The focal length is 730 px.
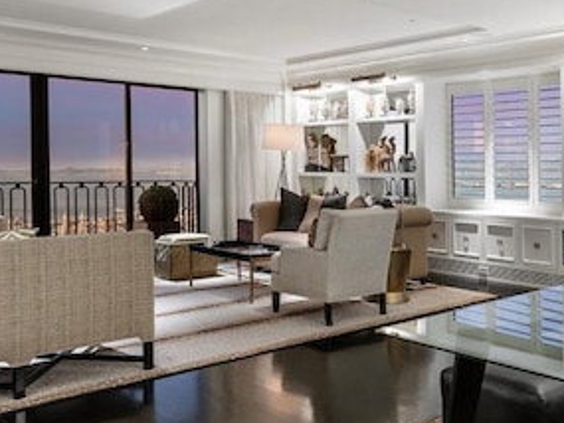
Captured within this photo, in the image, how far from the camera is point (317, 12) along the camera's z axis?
22.1 feet

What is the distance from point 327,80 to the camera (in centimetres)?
967

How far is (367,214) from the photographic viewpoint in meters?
5.48

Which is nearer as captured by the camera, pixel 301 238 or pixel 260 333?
pixel 260 333

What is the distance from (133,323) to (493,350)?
2.71 metres

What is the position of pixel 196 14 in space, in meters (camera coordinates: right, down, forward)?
(-0.74, -1.78, 7.04)

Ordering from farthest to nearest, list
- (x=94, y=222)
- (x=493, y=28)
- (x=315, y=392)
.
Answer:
(x=94, y=222) > (x=493, y=28) > (x=315, y=392)

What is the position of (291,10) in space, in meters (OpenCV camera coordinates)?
(0.12, -1.78, 6.72)

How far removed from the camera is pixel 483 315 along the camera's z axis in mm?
2713

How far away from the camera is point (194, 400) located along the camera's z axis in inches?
152

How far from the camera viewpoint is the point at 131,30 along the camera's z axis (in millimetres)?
7880

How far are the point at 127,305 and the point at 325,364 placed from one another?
3.97ft

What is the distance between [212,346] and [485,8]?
11.0 ft

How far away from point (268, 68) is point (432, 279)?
3.84 metres

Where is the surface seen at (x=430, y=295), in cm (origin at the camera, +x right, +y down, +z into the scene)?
(137, 77, 658)

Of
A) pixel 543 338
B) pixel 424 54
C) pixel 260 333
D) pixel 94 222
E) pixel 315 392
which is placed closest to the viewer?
pixel 543 338

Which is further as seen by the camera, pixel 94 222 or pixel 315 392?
pixel 94 222

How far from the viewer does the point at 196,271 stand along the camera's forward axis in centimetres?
780

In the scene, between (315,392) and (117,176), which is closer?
(315,392)

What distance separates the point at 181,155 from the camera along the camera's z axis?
33.0 ft

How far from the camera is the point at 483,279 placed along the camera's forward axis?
751cm

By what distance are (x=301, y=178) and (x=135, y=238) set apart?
6080 mm

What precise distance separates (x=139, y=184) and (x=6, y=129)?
1604 millimetres
